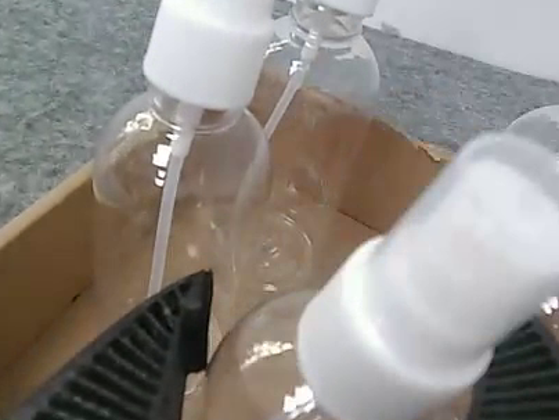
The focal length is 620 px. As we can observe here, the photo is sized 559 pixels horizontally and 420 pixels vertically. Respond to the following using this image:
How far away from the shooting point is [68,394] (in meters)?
0.093

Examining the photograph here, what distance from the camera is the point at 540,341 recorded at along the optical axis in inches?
4.08

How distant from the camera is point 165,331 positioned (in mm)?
109

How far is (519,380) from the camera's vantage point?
96 mm

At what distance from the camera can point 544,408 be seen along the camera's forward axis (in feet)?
0.295

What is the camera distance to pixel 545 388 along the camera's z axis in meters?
0.094
